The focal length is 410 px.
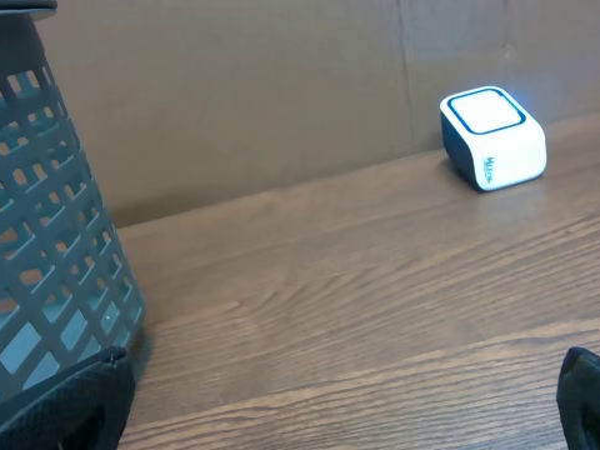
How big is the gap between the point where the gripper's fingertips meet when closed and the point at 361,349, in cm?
23.0

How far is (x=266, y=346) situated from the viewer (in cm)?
34.3

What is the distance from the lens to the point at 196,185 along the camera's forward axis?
2.125ft

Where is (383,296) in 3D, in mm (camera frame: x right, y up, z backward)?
(75, -64, -357)

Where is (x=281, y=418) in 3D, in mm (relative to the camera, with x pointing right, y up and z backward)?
(-12, -133, -280)

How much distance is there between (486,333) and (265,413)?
171 millimetres

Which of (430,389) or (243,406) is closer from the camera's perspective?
(430,389)

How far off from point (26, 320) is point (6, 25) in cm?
17.1

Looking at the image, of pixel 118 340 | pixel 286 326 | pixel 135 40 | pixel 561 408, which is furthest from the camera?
pixel 135 40

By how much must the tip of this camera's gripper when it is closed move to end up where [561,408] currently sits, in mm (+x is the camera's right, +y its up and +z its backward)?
(47, -5, 15)

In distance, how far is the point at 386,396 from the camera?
270 mm

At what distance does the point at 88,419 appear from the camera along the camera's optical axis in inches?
3.34

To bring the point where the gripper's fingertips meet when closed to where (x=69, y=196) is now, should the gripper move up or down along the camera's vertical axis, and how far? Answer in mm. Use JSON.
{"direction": "up", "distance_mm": 53}

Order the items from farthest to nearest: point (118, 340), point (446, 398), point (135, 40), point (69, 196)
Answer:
point (135, 40), point (118, 340), point (69, 196), point (446, 398)

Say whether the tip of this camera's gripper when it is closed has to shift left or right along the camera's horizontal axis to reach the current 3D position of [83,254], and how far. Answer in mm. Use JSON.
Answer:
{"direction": "left", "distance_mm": 155}

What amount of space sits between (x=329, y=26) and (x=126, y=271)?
0.398 metres

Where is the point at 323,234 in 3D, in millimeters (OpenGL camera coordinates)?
(28, -11, -478)

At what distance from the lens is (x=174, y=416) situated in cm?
30.8

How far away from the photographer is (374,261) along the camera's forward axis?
0.405 metres

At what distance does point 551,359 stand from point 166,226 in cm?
51.5

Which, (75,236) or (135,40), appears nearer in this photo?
(75,236)

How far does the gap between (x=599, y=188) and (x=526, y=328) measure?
23.0 cm

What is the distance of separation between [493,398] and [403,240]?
20.1cm

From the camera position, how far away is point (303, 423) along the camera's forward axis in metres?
0.272

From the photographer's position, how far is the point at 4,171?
23.4cm

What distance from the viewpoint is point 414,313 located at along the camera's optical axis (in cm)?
32.9

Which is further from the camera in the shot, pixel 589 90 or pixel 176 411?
pixel 589 90
